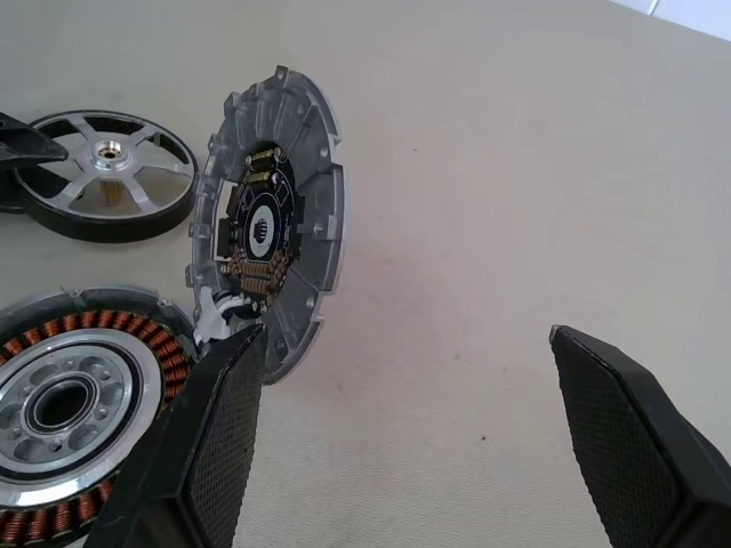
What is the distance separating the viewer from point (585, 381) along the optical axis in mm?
80

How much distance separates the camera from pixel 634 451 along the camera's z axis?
64 mm

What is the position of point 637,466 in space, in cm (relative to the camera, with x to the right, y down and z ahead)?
(4.0, 2.6, 6.3)

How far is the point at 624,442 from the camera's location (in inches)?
2.64

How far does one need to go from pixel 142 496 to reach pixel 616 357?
0.07 metres

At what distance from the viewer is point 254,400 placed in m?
0.09

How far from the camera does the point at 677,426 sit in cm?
6.1

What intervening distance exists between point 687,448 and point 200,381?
68 millimetres

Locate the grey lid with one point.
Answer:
[270, 224]

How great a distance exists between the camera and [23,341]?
12.5 cm

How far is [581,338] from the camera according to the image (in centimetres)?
8.5

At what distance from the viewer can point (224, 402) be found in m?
0.07

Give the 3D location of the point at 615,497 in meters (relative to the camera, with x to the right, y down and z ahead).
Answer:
(0.040, 0.034, 0.070)

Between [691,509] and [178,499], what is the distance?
0.06 m

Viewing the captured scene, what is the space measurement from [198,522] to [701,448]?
2.56 inches
